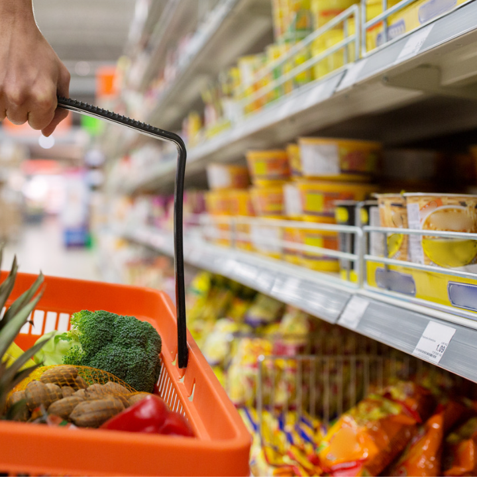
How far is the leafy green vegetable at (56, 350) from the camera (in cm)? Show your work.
Opposite edges: (36, 343), (74, 343)
Actual span ≈ 7.3 cm
Span in pixels = 74 − 36 = 38 px
Focal length ≈ 530 px
Depth = focal length × actual span / span in pixels = 530 × 7.3 / 38 = 101.8 cm
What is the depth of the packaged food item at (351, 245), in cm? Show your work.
Opposite edges: (355, 201), (355, 281)
Actual span ≈ 18.8 cm
Span in pixels = 281 − 201 = 80 px
Depth = focal length × actual span / span in pixels = 530 × 18.8 / 80 = 124.5 cm
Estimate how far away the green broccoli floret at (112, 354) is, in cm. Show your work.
Opposite edges: (72, 327), (160, 360)
Actual span ≈ 16.4 cm
Span in pixels = √((160 − 72)² + (360 − 327)²) = 94 px
Depth = focal length × actual span / span in pixels = 530 × 16.4 / 94 = 92.5 cm
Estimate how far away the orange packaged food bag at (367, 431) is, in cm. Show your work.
Opposite edges: (397, 402), (328, 474)
Actual span ≈ 21.7 cm
Span in pixels = √((397 − 328)² + (474 − 402)²) = 100 px
Depth = focal length × actual span / span in pixels = 530 × 21.7 / 100 = 115.0 cm
